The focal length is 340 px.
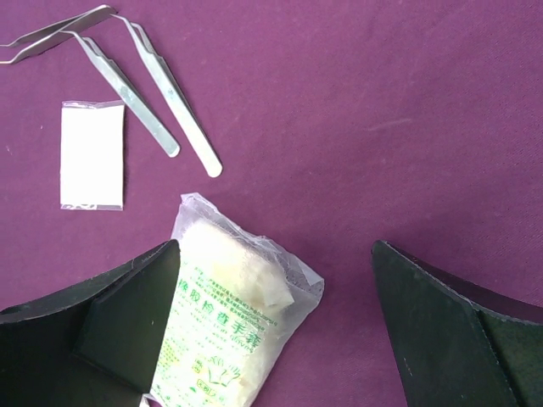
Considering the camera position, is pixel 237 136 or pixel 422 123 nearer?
pixel 422 123

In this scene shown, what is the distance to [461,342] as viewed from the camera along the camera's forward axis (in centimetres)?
7.7

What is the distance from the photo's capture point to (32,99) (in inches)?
9.75

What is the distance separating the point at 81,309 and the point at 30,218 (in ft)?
0.757

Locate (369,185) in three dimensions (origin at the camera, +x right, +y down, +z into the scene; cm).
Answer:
(4.3, -1.1, 15.7)

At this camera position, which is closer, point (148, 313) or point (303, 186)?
point (148, 313)

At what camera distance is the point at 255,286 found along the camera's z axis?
15.8 centimetres

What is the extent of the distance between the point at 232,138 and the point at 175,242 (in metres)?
0.070

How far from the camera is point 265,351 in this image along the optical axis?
0.523 feet

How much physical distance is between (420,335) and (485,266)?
62 mm

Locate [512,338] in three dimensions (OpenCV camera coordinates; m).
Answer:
(0.043, 0.024, 0.060)

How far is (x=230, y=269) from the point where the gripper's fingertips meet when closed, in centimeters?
2.7

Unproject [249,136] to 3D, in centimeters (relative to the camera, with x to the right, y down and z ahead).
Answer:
(-1.5, -3.9, 18.0)

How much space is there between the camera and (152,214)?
0.682 feet

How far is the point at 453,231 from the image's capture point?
0.144 meters

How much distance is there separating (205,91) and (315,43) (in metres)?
0.067

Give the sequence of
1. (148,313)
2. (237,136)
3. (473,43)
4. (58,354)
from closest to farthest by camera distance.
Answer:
(58,354)
(148,313)
(473,43)
(237,136)

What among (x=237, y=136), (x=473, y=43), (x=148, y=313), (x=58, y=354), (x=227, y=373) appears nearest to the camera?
(x=58, y=354)

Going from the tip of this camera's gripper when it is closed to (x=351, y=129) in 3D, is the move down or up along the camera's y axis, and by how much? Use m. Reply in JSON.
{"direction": "up", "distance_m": 0.056}

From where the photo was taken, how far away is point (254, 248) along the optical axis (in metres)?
0.166

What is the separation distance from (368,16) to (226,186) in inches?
4.33

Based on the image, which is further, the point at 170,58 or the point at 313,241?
the point at 170,58

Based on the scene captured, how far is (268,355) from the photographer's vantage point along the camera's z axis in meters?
0.162

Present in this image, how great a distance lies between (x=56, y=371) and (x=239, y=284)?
0.096m

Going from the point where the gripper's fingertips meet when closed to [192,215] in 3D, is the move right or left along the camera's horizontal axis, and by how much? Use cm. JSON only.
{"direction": "left", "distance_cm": 4.4}

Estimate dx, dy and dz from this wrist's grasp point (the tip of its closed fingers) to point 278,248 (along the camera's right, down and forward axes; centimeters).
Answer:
(0.2, 0.3, 2.3)

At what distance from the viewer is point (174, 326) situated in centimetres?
17.0
